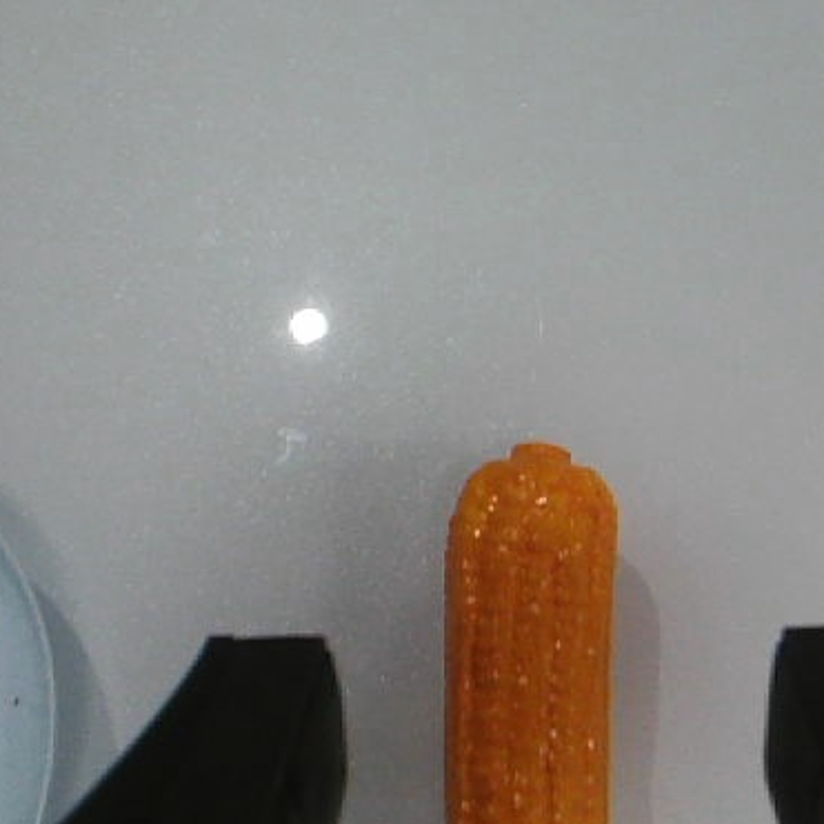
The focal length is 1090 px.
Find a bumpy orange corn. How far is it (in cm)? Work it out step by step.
Position in the image: (538, 520)
Edges: (447, 710), (609, 710)
Apparent span = 609 − 447 = 162 px
Actual span ≈ 4.0 cm
Depth = focal length × actual span ÷ apparent span = 1090 × 4.0 ÷ 162 = 26.9 cm
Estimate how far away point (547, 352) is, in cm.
34.5
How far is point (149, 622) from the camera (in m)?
0.317
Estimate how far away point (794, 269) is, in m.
0.353
